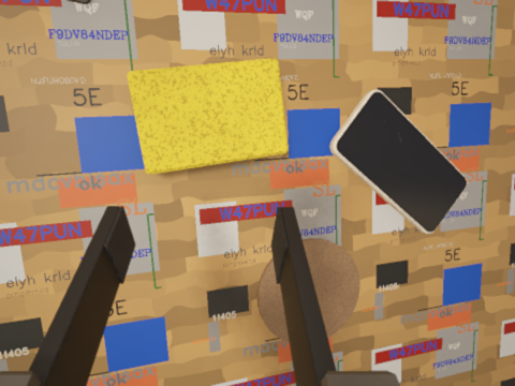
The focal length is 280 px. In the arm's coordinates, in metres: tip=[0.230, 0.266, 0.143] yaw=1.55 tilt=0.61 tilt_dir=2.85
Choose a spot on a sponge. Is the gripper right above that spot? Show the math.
Sponge: pixel (208, 114)
Where the gripper would land if lowered straight down: (188, 193)
Error right in the image ~ 0.013 m
Error up in the image ~ 0.059 m
Image right, in the arm's axes = (cos(yaw), sin(yaw)) = (cos(1.55), sin(1.55)) = (0.021, 1.000)
Image up, in the arm's axes = (-sin(yaw), cos(yaw)) = (-1.000, 0.021)
Move = error right * image right + error up * image up = 0.013 * (0.021, 1.000) + 0.059 * (-1.000, 0.021) = (-0.059, 0.014) m
New position = tip + move = (0.230, 0.266) + (-0.059, 0.014) = (0.171, 0.280) m
Distance to move = sqrt((-0.059)**2 + 0.014**2) = 0.061 m
Lined up (within 0.02 m)? 0.061 >= 0.02, so no
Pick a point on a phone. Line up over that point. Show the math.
Phone: pixel (398, 162)
Where the gripper would land if lowered straight down: (188, 193)
Error right in the image ~ 0.189 m
Error up in the image ~ 0.027 m
Image right, in the arm's axes = (cos(yaw), sin(yaw)) = (cos(1.55), sin(1.55)) = (0.021, 1.000)
Image up, in the arm's axes = (-sin(yaw), cos(yaw)) = (-1.000, 0.021)
Move = error right * image right + error up * image up = 0.189 * (0.021, 1.000) + 0.027 * (-1.000, 0.021) = (-0.023, 0.190) m
New position = tip + move = (0.230, 0.266) + (-0.023, 0.190) = (0.207, 0.456) m
Distance to move = sqrt((-0.023)**2 + 0.190**2) = 0.191 m
Already lined up (within 0.02 m)? 0.191 >= 0.02, so no
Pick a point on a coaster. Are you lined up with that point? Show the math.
Coaster: pixel (328, 282)
Where the gripper would land if lowered straight down: (188, 193)
Error right in the image ~ 0.129 m
Error up in the image ~ -0.084 m
Image right, in the arm's axes = (cos(yaw), sin(yaw)) = (cos(1.55), sin(1.55)) = (0.021, 1.000)
Image up, in the arm's axes = (-sin(yaw), cos(yaw)) = (-1.000, 0.021)
Move = error right * image right + error up * image up = 0.129 * (0.021, 1.000) + (-0.084) * (-1.000, 0.021) = (0.087, 0.127) m
New position = tip + move = (0.230, 0.266) + (0.087, 0.127) = (0.317, 0.393) m
Distance to move = sqrt(0.087**2 + 0.127**2) = 0.154 m
Lined up (within 0.02 m)? 0.154 >= 0.02, so no
